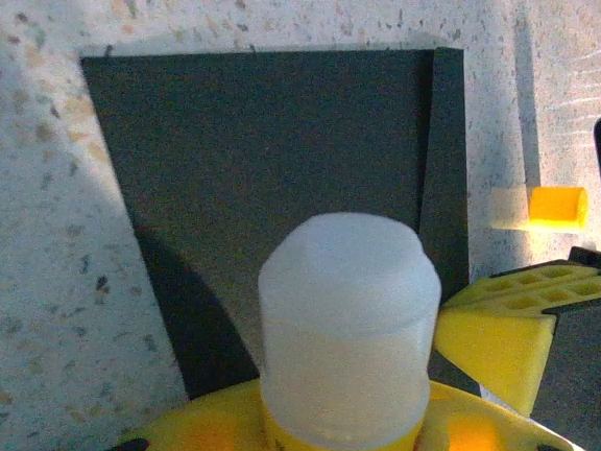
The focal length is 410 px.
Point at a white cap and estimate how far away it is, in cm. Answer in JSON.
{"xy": [351, 286], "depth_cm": 4.6}
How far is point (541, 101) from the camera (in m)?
0.23
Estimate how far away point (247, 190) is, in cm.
8.7
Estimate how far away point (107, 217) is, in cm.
6.8
